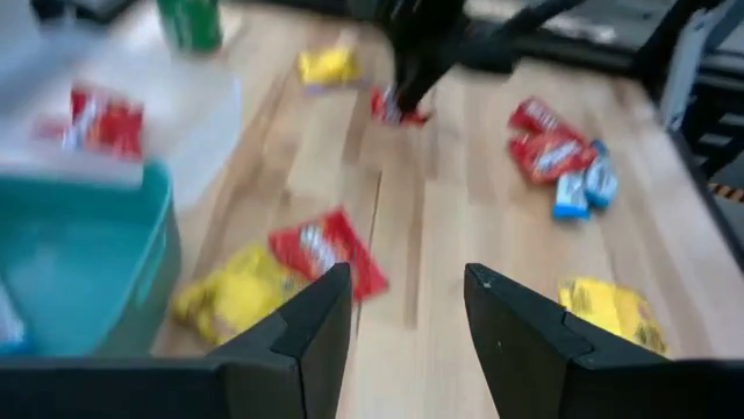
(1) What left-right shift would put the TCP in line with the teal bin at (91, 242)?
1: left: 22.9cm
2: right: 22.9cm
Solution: 1: left: 22.9cm
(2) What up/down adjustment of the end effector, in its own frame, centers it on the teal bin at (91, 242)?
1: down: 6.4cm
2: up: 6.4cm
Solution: 1: down: 6.4cm
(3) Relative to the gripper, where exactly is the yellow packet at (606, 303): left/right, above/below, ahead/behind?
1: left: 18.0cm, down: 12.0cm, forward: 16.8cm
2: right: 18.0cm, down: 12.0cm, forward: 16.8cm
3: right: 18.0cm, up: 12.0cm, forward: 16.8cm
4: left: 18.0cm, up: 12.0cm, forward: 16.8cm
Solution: 2: right: 18.0cm, down: 12.0cm, forward: 16.8cm
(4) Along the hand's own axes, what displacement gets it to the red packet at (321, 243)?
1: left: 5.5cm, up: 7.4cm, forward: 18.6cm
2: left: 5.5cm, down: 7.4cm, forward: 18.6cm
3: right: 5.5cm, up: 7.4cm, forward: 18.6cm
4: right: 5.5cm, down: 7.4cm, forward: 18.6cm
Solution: 2: left: 5.5cm, down: 7.4cm, forward: 18.6cm
